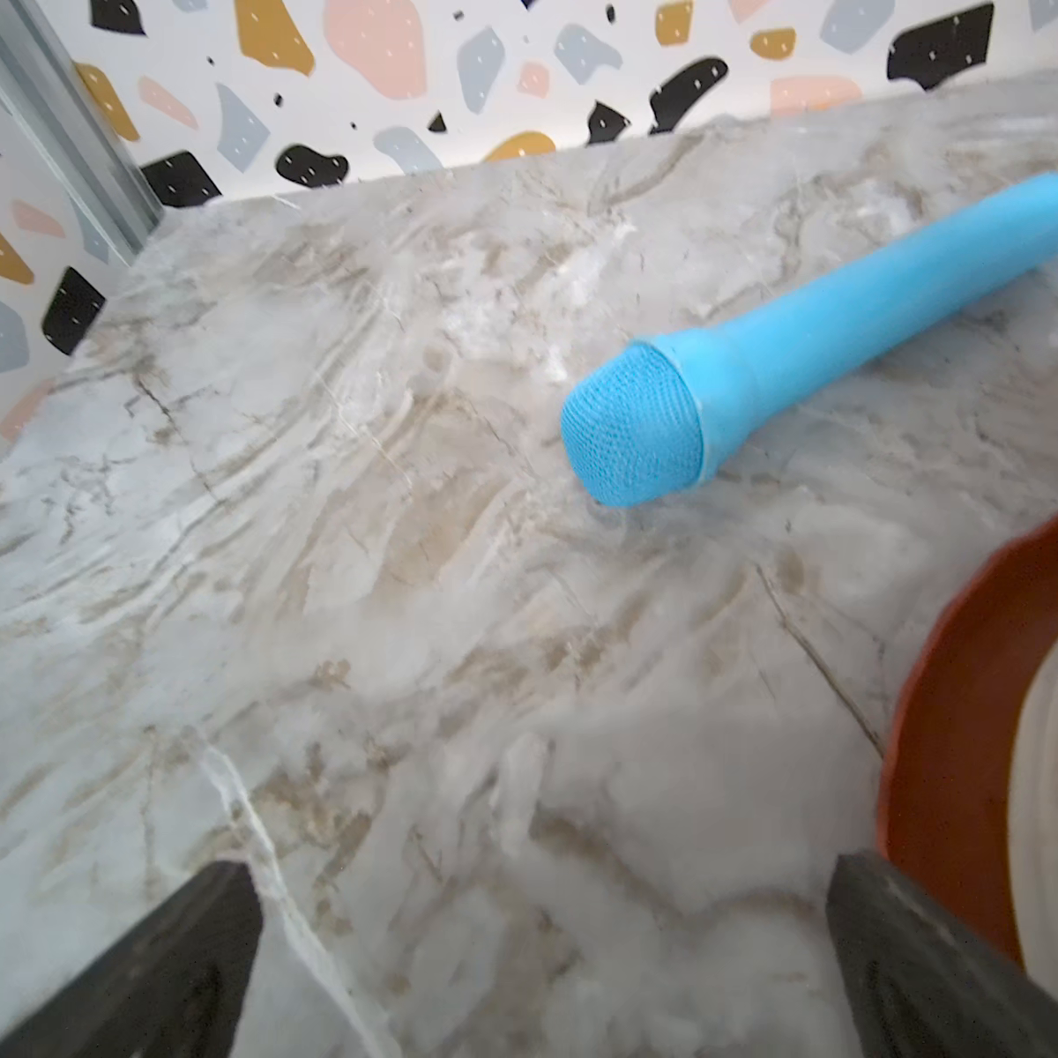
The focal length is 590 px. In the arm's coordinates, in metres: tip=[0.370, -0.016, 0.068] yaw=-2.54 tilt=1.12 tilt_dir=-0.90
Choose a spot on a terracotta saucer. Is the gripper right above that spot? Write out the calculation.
Terracotta saucer: pixel (993, 637)
Where the gripper would land: (577, 934)
Gap right in the image ≈ 0.115 m
Gap up in the image ≈ 0.061 m
Image right, in the arm's axes = (cos(yaw), sin(yaw)) = (cos(-2.54), sin(-2.54)) = (-0.824, -0.566)
Image up, in the arm's axes = (-sin(yaw), cos(yaw)) = (0.566, -0.824)
Move = gap right × image right + gap up × image up = 0.115 × (-0.824, -0.566) + 0.061 × (0.566, -0.824) = (-0.060, -0.115) m
Target = tip + move = (0.370, -0.016) + (-0.060, -0.115) = (0.310, -0.131) m
Length of the move = √((-0.060)² + (-0.115)²) = 0.130 m
Lined up (within 0.02 m)? 0.130 ≥ 0.02, so no
